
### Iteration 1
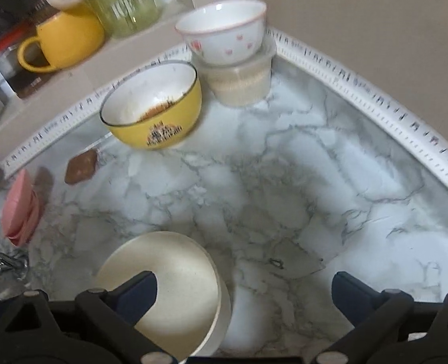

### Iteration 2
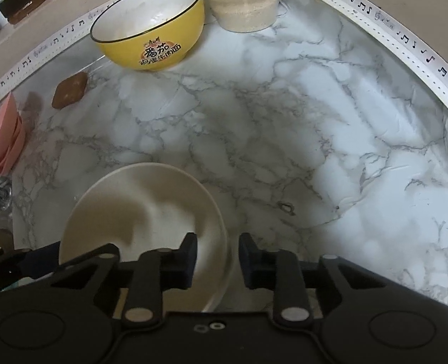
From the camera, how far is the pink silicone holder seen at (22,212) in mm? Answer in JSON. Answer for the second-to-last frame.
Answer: {"answer_mm": 337}
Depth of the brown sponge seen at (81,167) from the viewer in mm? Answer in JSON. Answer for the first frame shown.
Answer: {"answer_mm": 391}
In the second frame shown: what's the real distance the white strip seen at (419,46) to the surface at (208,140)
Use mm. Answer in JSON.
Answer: {"answer_mm": 210}
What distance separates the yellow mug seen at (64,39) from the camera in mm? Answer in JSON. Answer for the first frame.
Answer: {"answer_mm": 326}
